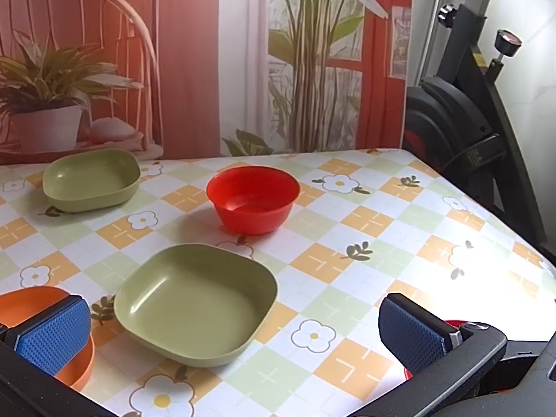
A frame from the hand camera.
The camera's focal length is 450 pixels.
How wide is the red bowl seen at <253, 200> from the gripper's point of view? Answer in m. Tell me briefly.
0.11 m, roughly.
From the camera's point of view, which is nearer: the exercise bike seen at <458, 130> or the red bowl seen at <253, 200>? Answer in a sentence.
The red bowl sits closer.
Which is further into the scene, the orange plate seen at <11, 308> or the green plate seen at <93, 178>? Answer in a sentence.
The green plate lies farther out.
